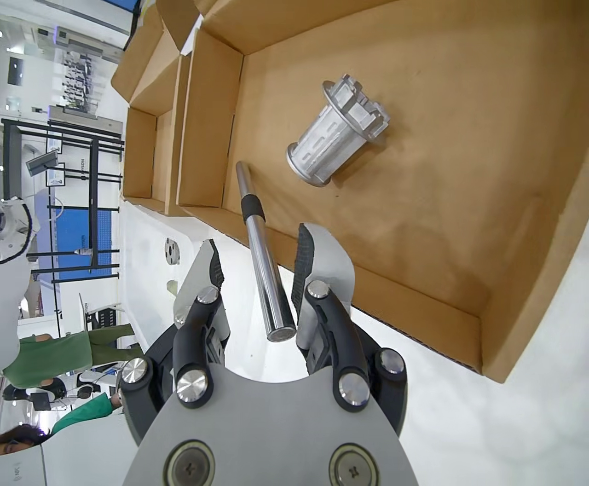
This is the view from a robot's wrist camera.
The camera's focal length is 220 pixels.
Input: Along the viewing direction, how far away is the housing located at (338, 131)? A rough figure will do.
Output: 6 inches
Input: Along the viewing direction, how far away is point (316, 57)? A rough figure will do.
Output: 8 inches
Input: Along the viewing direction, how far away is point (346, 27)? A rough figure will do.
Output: 7 inches
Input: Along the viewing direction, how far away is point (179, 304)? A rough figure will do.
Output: 3 inches
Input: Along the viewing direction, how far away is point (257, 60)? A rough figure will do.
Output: 10 inches
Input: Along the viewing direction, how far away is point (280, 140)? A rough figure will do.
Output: 9 inches
